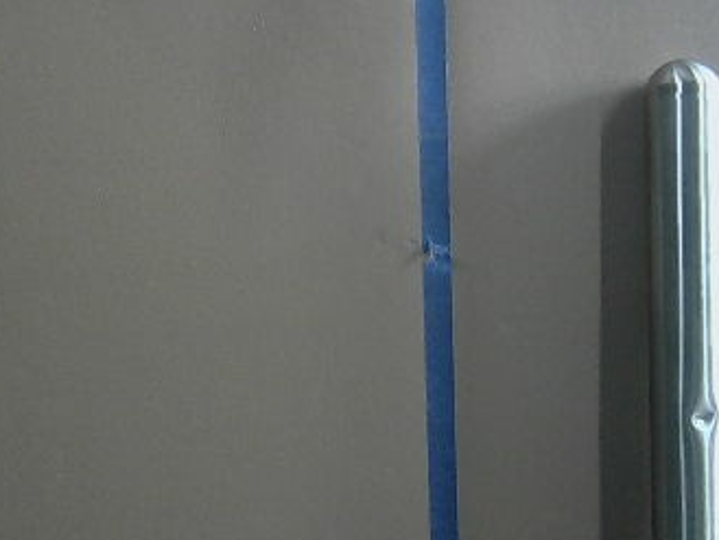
Estimate depth: the surface at x=276, y=514.
=> 36.2 cm
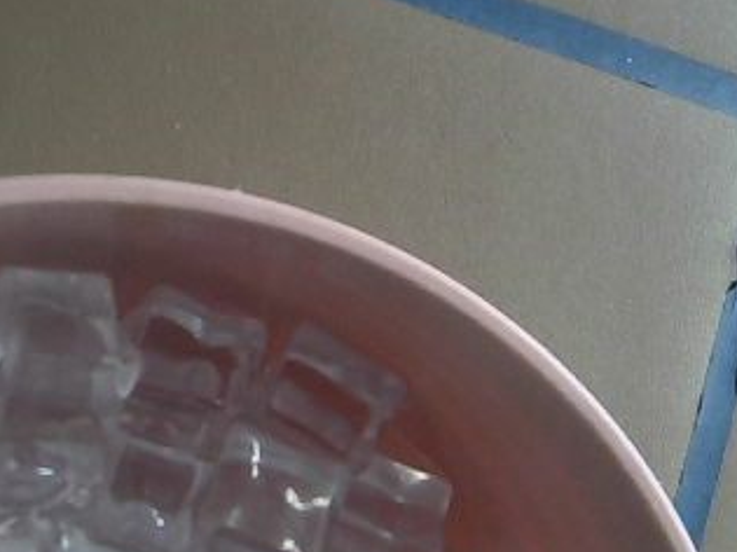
Estimate depth: the surface at x=291, y=522.
=> 19.1 cm
